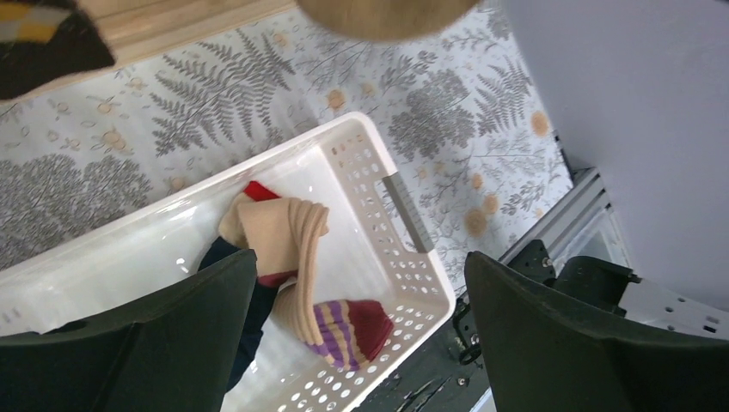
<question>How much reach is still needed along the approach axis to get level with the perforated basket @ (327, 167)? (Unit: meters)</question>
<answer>0.199 meters.</answer>
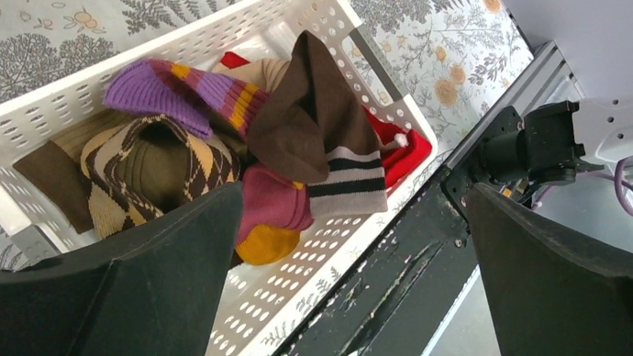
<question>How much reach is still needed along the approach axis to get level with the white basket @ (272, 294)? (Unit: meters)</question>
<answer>0.025 meters.</answer>
